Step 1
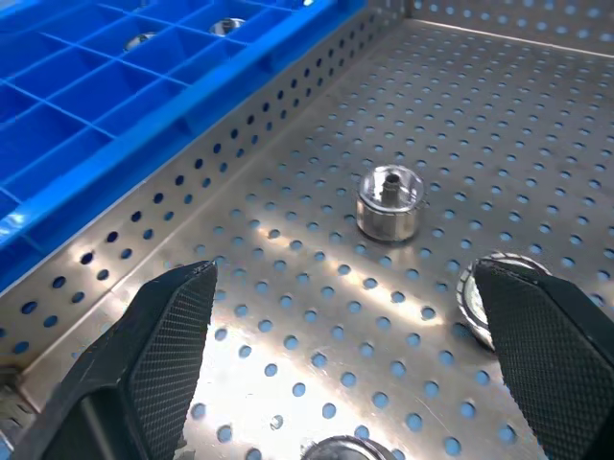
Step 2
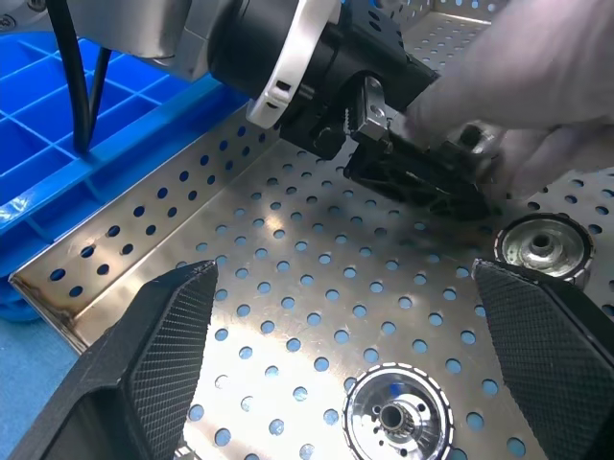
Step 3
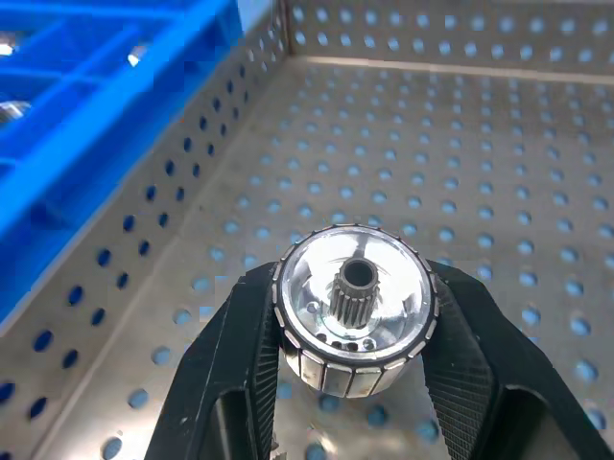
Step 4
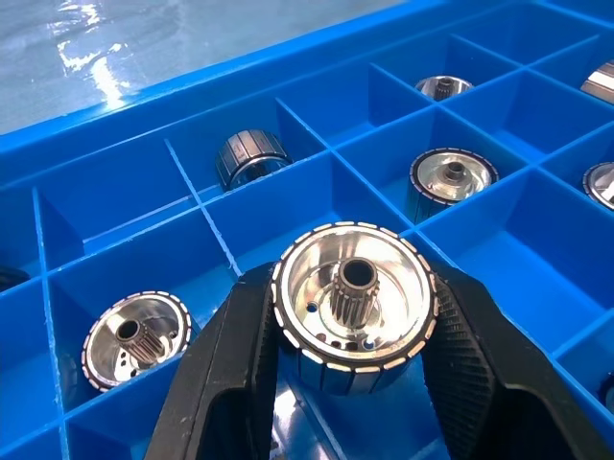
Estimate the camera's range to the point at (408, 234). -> 12.2 centimeters
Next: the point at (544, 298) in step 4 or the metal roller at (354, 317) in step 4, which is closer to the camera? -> the metal roller at (354, 317) in step 4
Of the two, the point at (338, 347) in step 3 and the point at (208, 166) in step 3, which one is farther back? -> the point at (208, 166) in step 3
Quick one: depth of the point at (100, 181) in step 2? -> 18.3 centimeters
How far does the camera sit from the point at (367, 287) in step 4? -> 7.7 centimeters
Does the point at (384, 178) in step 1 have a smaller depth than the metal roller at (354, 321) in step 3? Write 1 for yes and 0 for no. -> 0
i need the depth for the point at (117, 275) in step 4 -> 13.2 centimeters
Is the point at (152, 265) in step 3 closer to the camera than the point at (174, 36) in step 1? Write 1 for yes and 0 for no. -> 1
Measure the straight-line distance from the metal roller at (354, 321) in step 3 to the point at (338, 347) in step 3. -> 0.6 centimeters
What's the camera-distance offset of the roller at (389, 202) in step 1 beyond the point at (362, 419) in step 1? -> 4.6 centimeters
